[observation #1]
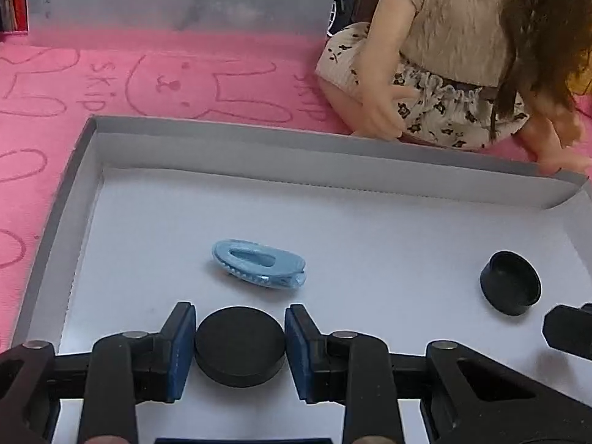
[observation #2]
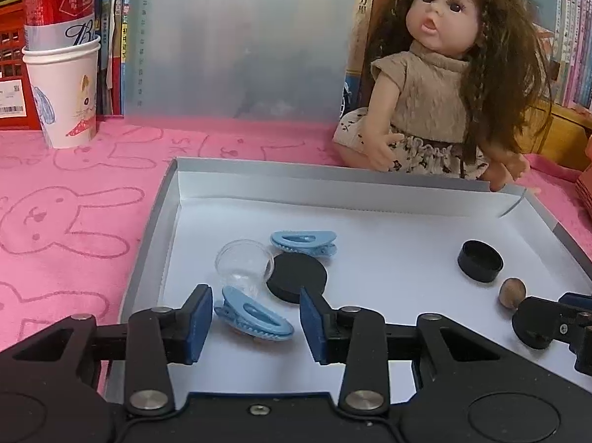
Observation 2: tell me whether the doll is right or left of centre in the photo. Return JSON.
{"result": "right"}
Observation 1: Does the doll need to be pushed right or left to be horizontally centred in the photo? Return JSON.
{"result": "left"}
